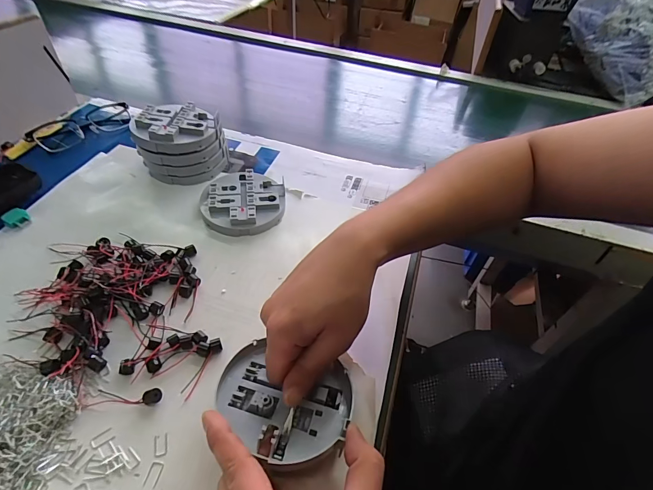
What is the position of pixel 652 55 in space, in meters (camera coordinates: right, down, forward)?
(0.646, -0.377, 0.706)

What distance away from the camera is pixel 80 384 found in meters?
0.293

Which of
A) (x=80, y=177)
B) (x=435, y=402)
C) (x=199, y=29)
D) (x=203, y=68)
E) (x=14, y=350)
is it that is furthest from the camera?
(x=203, y=68)

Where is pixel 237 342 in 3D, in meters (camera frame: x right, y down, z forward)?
(-0.081, 0.089, 0.323)

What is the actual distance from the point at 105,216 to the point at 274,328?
0.302 m

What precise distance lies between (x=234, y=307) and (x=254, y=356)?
0.216 feet

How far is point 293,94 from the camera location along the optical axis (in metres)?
0.696

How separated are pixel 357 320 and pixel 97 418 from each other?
0.219 meters

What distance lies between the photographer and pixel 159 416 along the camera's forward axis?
28.4 centimetres

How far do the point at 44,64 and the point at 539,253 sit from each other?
770 millimetres

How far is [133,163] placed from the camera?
0.489 meters

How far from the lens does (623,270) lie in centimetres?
48.1

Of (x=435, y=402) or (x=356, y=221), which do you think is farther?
(x=435, y=402)

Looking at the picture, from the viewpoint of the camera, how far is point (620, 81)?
73.5cm

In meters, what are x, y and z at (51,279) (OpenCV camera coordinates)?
(-0.274, 0.035, 0.354)

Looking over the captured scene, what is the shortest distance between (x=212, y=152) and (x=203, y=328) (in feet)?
0.802

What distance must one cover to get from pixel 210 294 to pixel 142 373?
9.3 centimetres

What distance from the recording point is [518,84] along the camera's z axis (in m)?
0.784

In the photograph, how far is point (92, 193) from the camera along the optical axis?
449mm

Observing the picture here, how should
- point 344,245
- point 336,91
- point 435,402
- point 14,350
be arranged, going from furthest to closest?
point 336,91, point 435,402, point 14,350, point 344,245

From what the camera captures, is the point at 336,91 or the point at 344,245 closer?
the point at 344,245

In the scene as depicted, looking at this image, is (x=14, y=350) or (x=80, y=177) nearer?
(x=14, y=350)

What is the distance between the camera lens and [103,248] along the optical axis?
0.374 meters
